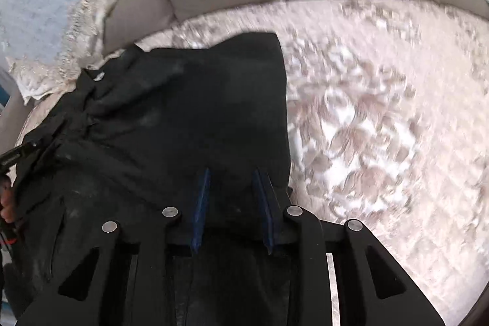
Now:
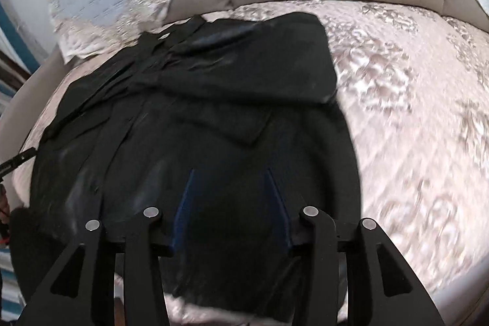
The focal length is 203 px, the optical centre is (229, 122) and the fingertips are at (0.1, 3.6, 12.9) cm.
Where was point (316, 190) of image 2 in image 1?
out of view
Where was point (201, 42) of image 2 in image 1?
[118, 98]
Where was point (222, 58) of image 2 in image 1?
[143, 119]
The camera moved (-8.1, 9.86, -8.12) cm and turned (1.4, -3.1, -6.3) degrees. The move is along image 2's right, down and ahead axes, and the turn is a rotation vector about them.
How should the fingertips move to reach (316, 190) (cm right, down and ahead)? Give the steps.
In image 1: out of view, so can't triangulate
Depth by eye: about 14.0 cm
Right of the camera: about 6.8 cm
Down from the camera: about 5.3 cm
From the fingertips = (right, down, depth) - fingertips = (6.8, 5.3, 14.0) - (0.1, 3.6, 12.9) = (6.7, 1.7, 1.1) cm
Between the fingers? no
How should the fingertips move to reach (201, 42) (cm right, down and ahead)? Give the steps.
In image 1: (118, 98)
Lens distortion: too large to triangulate
Depth by eye: about 32.9 cm
Right of the camera: about -4.7 cm
Down from the camera: about -13.8 cm
From the fingertips = (right, down, depth) - fingertips = (-4.7, -13.8, 32.9) - (0.1, 3.6, 12.9) = (-4.8, -17.4, 20.0) cm
Between the fingers? no
